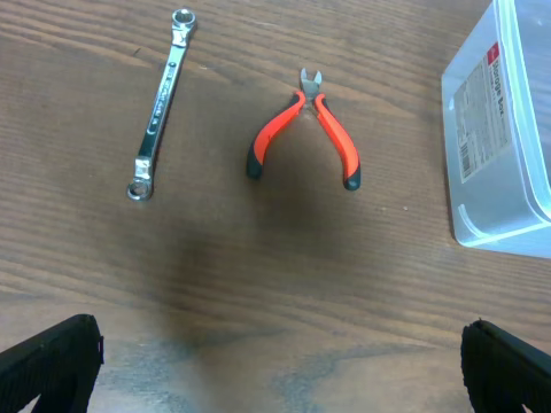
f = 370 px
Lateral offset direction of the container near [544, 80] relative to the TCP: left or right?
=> right
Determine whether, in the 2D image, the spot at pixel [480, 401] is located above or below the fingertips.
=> below
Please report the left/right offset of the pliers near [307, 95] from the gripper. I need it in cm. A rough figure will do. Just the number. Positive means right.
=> 2
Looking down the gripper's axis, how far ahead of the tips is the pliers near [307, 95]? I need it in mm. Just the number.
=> 242
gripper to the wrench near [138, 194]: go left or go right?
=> left
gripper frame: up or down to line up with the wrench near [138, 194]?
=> down
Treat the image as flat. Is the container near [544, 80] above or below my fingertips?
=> above
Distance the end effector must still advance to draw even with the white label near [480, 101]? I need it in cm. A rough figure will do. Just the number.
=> 17
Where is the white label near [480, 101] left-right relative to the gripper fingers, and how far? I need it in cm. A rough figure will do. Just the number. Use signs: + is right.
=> 12
